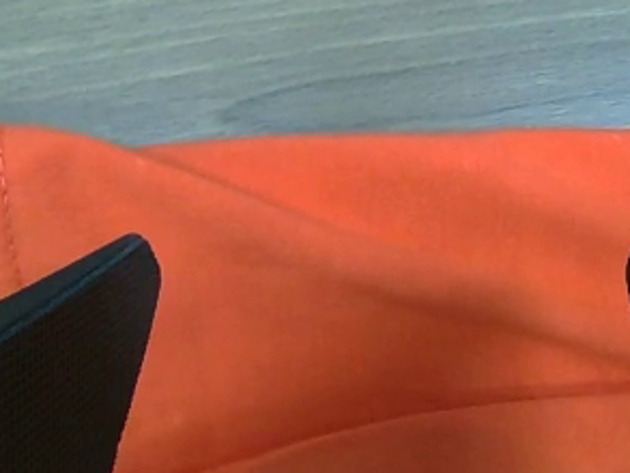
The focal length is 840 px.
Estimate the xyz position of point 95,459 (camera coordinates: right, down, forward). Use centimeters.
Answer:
(-3.2, 3.2, 13.2)

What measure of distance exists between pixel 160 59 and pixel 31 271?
5.7 cm

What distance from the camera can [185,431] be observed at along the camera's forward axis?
19.5 cm

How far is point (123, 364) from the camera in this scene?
5.59 inches

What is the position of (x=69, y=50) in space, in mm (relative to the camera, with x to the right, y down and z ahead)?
(-58, -45, 206)

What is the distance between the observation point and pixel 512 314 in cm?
19.4

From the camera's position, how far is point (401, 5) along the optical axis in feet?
0.67

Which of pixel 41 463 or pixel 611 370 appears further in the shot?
pixel 611 370

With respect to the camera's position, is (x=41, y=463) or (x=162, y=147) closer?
(x=41, y=463)

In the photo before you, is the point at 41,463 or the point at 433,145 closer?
the point at 41,463

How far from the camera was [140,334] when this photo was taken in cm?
14.6

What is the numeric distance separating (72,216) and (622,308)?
0.13 metres

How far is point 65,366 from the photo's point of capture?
0.12 m

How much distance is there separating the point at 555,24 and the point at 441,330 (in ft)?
0.27

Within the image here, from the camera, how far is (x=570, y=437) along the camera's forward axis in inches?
7.41

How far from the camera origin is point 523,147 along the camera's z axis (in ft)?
0.65

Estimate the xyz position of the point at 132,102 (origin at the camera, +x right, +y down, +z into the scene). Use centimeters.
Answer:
(-4.3, -3.2, 20.5)

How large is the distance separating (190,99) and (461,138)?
0.215 feet

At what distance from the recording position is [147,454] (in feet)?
0.64

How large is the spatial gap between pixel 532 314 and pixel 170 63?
105mm

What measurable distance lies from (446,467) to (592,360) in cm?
4.2
